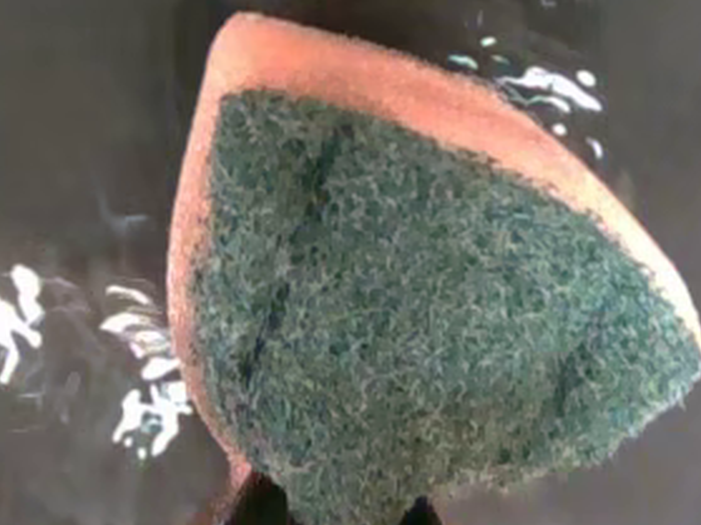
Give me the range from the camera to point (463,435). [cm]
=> Roughly 7.8 cm.
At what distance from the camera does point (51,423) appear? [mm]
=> Approximately 123 mm.
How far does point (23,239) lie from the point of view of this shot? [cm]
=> The camera is 10.9 cm from point (23,239).
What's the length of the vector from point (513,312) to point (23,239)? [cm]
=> About 6.9 cm apart.
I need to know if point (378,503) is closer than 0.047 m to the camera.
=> No
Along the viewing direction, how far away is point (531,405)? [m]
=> Approximately 0.078 m.
